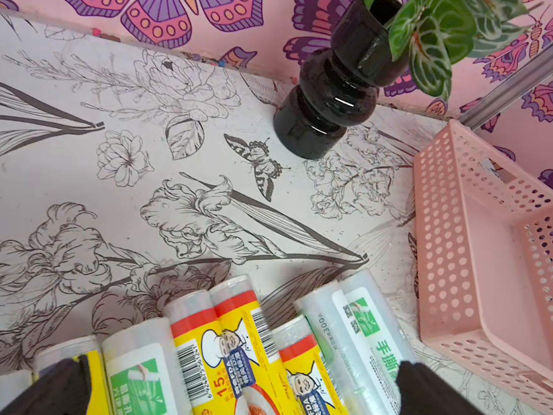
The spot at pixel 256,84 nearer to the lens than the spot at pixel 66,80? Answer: No
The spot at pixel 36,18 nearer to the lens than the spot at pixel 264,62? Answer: Yes
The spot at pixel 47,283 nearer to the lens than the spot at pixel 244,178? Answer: Yes
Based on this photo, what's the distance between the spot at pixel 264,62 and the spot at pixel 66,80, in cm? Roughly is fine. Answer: 29 cm
